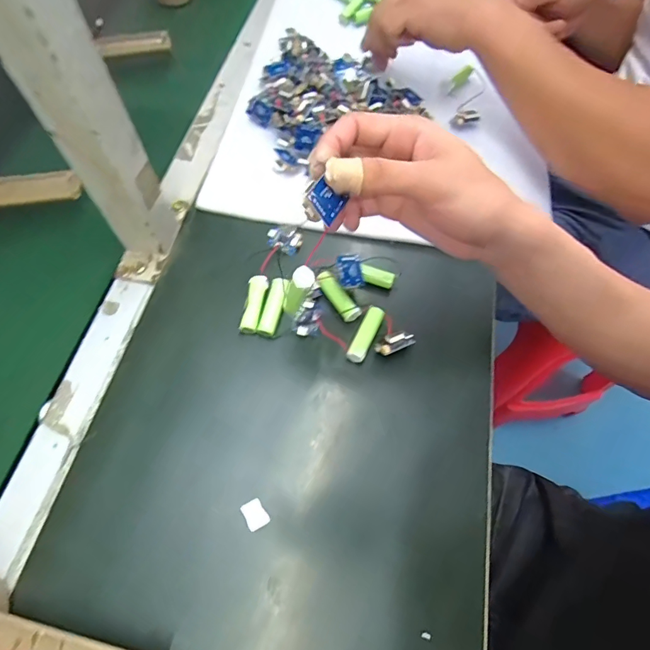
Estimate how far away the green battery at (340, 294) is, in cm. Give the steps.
Edges: (318, 274), (356, 319)
True size ~ 5.2 cm
Size in pixels = sqrt((356 - 318)**2 + (319 - 274)**2) = 59 px
Focal length ~ 420 px
Distance = focal length * true size / size in pixels = 420 * 5.2 / 59 = 37.0 cm
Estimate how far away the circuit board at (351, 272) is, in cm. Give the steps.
Edges: (346, 254), (352, 289)
True size ~ 3.0 cm
Size in pixels = sqrt((352 - 346)**2 + (289 - 254)**2) = 36 px
Distance = focal length * true size / size in pixels = 420 * 3.0 / 36 = 35.0 cm
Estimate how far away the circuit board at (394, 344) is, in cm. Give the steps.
Edges: (375, 351), (413, 334)
True size ~ 3.4 cm
Size in pixels = sqrt((413 - 375)**2 + (351 - 334)**2) = 42 px
Distance = focal length * true size / size in pixels = 420 * 3.4 / 42 = 34.0 cm
